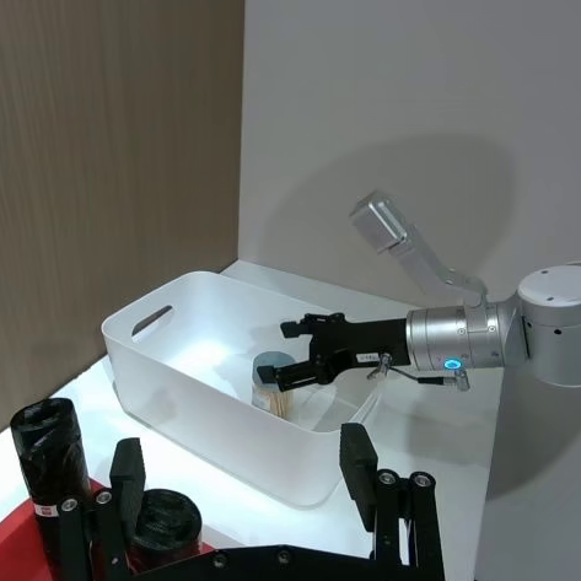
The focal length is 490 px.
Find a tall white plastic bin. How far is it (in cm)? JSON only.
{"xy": [221, 316], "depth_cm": 68.5}
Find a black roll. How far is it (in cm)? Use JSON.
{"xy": [46, 430], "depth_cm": 34.5}
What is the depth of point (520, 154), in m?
0.654
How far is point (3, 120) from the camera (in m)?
0.470
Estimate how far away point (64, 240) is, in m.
0.578
